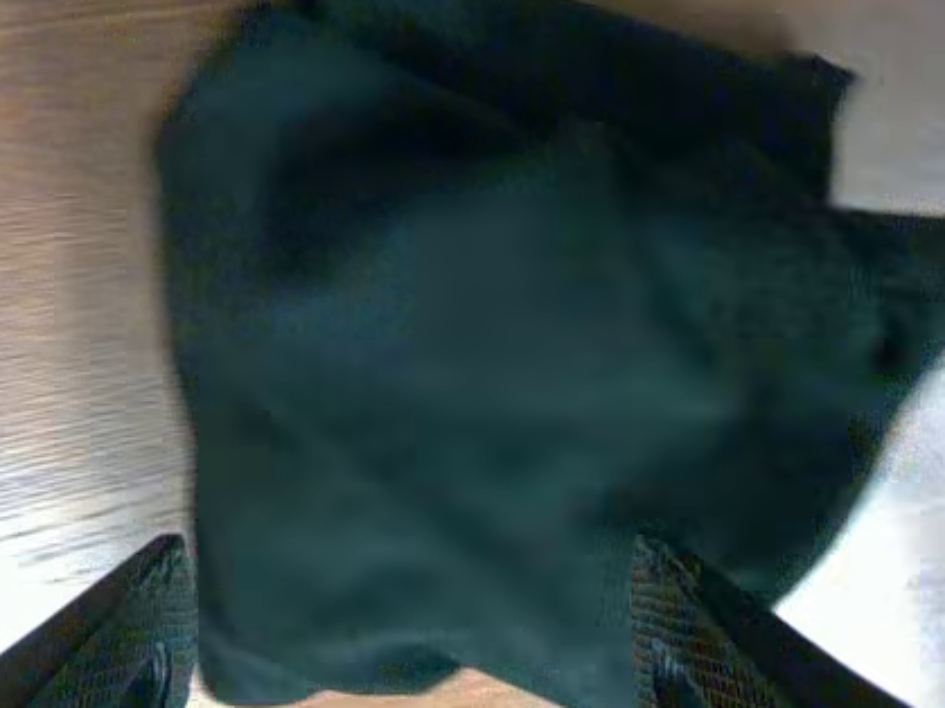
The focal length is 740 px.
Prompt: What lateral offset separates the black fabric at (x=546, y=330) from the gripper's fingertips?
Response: Right by 35 mm

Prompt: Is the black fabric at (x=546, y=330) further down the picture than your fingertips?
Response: No

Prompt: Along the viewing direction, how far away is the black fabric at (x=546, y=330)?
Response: Around 196 mm

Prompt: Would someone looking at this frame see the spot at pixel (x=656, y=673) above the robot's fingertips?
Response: No

